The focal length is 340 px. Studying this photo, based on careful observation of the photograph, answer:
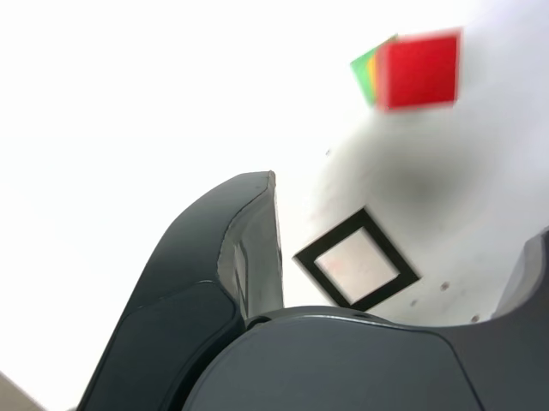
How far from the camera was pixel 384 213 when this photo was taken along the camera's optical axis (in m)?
0.345

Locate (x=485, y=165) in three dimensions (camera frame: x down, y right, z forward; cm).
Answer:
(-3.9, 20.4, 31.8)

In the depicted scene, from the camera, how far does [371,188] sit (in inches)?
13.31

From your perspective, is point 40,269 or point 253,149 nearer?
point 253,149

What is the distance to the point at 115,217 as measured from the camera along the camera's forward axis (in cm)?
38.4

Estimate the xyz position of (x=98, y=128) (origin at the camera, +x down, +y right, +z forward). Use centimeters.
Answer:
(-8.2, -18.3, 35.1)

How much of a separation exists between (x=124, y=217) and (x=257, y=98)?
20.3cm

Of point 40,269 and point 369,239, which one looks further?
point 40,269

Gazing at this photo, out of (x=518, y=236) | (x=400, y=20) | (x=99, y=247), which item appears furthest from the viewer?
(x=99, y=247)

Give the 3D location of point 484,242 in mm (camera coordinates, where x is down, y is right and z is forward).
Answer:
(38, 219, 343)

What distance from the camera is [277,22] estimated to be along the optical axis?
29.9 cm

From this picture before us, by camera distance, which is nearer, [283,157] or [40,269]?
[283,157]

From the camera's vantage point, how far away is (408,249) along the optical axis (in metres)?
0.354

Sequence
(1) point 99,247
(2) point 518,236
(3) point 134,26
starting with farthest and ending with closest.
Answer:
1. (1) point 99,247
2. (2) point 518,236
3. (3) point 134,26

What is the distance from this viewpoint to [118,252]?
0.398 m

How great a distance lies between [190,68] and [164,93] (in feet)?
0.121

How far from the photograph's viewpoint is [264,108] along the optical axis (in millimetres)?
325

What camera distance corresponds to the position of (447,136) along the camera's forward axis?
31.3cm

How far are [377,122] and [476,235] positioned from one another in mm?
158

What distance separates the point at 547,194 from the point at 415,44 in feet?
0.762

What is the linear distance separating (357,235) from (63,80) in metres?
0.344

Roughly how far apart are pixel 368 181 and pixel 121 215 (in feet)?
0.903

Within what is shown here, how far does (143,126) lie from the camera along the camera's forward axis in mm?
345
